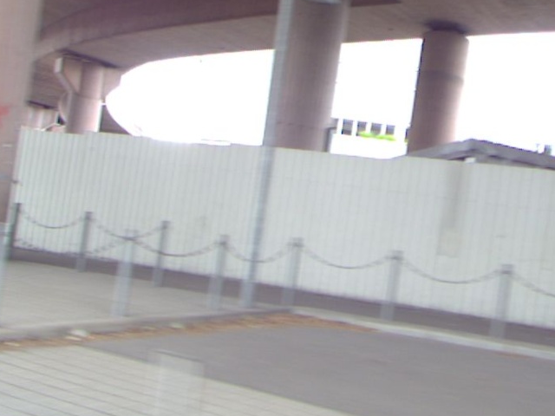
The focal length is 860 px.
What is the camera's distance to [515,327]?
541 inches

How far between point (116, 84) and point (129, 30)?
1011 centimetres

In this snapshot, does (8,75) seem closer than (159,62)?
Yes

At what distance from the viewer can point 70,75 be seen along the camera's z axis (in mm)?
54703

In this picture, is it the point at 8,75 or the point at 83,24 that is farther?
the point at 83,24

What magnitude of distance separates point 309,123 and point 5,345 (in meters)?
17.1

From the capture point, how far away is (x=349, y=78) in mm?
72849

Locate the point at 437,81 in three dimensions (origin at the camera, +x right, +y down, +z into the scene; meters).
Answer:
(6.04, -4.57, 31.80)

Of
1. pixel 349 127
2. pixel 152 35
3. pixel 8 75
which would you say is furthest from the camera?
pixel 349 127

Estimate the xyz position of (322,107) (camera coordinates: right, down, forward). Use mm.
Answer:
(1302, -2731, 24300)

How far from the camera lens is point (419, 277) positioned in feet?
48.0

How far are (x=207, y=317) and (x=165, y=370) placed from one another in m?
2.65

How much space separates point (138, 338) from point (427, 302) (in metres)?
6.96

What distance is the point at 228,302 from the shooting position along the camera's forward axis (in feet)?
40.2

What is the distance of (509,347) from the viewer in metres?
10.0

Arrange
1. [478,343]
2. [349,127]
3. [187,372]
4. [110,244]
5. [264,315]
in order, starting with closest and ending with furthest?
[187,372], [478,343], [264,315], [110,244], [349,127]

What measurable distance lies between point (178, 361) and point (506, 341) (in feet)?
16.7

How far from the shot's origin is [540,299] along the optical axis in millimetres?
13541

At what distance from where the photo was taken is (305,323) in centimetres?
1107

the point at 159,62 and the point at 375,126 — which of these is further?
the point at 375,126

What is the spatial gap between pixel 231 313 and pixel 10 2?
6311 millimetres

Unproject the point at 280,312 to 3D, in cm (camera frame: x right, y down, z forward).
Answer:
(6, 133, 1127)

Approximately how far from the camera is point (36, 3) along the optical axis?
14207 mm
